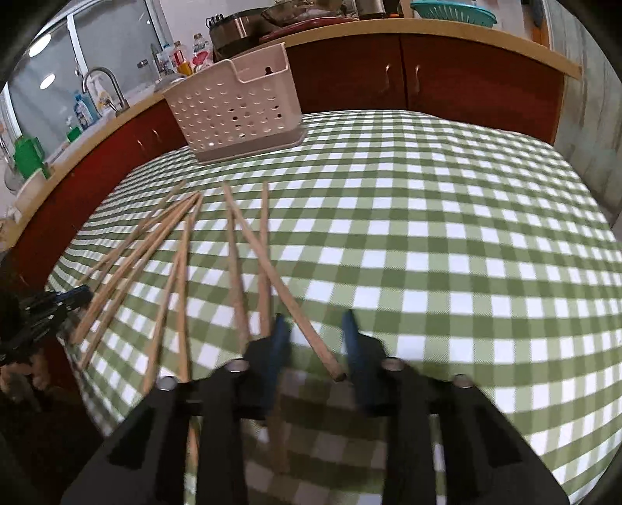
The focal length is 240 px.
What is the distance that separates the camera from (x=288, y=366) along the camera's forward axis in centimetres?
11.8

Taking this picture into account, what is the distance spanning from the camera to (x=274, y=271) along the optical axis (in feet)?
0.529

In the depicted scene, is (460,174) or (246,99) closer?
(460,174)

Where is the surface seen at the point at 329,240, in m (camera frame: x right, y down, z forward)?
(0.012, -0.016, 0.169)

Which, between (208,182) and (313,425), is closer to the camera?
(313,425)

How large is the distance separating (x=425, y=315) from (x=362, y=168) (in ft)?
0.523

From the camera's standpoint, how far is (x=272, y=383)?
71 mm

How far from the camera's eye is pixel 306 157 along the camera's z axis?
25.9cm

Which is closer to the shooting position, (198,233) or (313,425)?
(313,425)

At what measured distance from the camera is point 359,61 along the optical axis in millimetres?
417

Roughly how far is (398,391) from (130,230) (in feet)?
1.214

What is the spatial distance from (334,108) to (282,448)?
0.720m

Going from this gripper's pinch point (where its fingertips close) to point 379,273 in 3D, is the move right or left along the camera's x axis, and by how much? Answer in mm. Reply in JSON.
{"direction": "right", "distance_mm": 40}

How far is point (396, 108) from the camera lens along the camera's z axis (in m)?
0.473

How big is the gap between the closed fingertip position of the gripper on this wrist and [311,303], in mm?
17

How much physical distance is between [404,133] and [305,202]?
0.175m

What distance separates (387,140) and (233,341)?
0.266 m

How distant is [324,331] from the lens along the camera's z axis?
12.7 centimetres

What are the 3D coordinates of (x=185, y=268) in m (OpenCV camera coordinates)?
(-0.107, 0.005, 0.180)

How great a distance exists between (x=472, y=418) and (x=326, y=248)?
0.137 metres

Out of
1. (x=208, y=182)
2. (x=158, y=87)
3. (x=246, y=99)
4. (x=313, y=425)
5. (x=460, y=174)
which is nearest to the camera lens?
(x=313, y=425)

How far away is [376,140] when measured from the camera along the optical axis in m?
0.257

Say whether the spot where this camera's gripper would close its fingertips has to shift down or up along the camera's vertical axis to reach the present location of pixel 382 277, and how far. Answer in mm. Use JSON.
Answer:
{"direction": "up", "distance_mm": 28}

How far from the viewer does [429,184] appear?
0.613ft

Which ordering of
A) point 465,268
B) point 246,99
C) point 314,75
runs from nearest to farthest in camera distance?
1. point 465,268
2. point 246,99
3. point 314,75

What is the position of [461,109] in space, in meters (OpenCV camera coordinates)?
(0.326, -0.337, 0.368)

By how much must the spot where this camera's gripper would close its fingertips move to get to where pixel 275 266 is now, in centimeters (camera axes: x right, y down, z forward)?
(-2.7, -3.4, 3.6)
